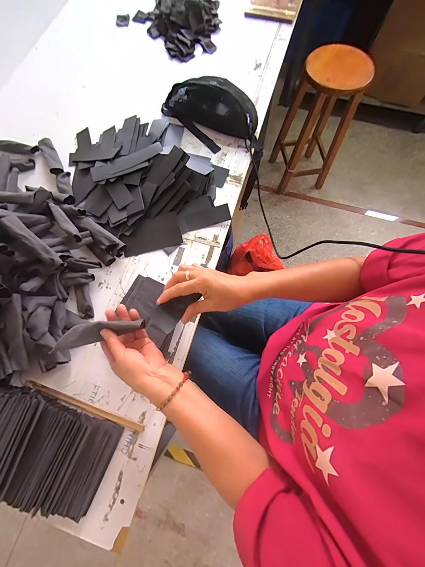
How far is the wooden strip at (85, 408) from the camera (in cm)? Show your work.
Endpoints: (25, 382), (144, 430)
Physical size ≈ 26.2 cm
Size in the image = √((144 - 25)² + (430 - 382)²) = 128 px
Focal length ≈ 230 px
Distance from the camera = focal length × physical size / size in the image = 230 × 26.2 / 128 = 47.1 cm
